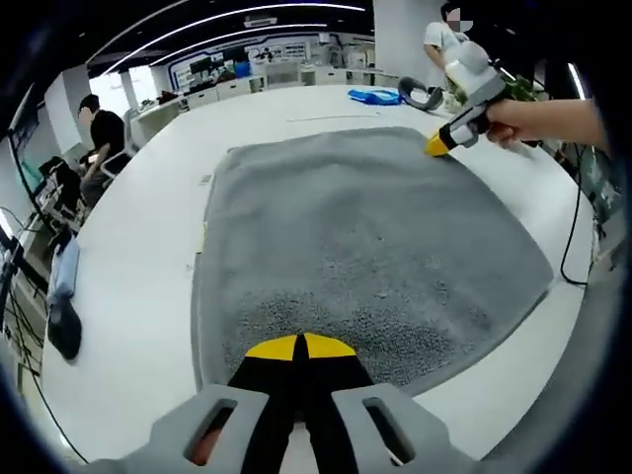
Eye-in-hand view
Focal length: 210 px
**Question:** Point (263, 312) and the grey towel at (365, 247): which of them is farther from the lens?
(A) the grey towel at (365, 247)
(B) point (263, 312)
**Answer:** A

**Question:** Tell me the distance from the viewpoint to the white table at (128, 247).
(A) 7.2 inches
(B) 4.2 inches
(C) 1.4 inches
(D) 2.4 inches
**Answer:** A

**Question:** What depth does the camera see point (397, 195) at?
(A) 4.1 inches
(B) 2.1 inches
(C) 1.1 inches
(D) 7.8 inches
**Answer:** D

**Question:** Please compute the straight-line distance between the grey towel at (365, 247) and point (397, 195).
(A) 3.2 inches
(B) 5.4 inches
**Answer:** A

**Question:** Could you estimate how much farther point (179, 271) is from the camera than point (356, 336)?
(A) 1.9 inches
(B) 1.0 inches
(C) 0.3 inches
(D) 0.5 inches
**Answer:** A

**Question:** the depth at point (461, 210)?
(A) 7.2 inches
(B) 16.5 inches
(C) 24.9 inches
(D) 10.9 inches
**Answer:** A

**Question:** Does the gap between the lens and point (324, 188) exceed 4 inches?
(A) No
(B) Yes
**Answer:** B

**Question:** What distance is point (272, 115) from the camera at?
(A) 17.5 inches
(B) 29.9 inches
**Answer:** A

